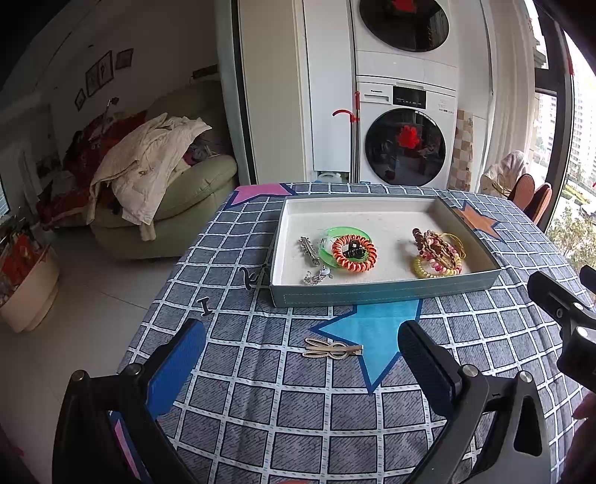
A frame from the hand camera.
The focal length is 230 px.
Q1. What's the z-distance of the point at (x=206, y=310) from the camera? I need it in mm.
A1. The camera is 252 millimetres from the point at (x=206, y=310).

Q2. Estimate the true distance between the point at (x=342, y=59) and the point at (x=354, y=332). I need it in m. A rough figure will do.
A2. I get 1.33 metres.

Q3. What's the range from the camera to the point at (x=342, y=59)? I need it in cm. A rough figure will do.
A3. Around 90 centimetres.

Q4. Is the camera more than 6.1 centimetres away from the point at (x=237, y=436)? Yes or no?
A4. yes

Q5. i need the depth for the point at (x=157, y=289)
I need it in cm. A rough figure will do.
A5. I'd say 104 centimetres.

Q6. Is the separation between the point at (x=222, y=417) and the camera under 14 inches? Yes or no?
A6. yes

